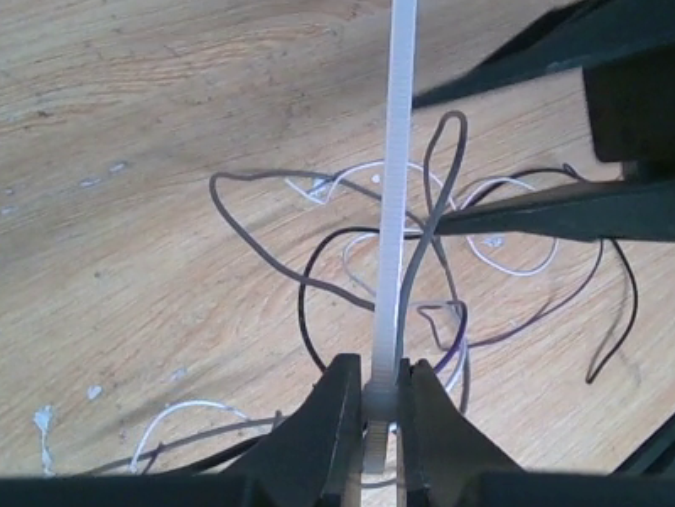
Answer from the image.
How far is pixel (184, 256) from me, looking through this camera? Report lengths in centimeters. 34.2 centimeters.
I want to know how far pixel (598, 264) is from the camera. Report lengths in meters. 0.438 meters.
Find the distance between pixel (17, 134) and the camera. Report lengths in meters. 0.327 meters.
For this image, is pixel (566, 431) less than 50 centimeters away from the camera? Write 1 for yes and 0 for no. 1
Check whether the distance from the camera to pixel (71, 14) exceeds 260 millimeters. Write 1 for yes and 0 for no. 1
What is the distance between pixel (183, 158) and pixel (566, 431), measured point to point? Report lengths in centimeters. 28.1 centimeters.
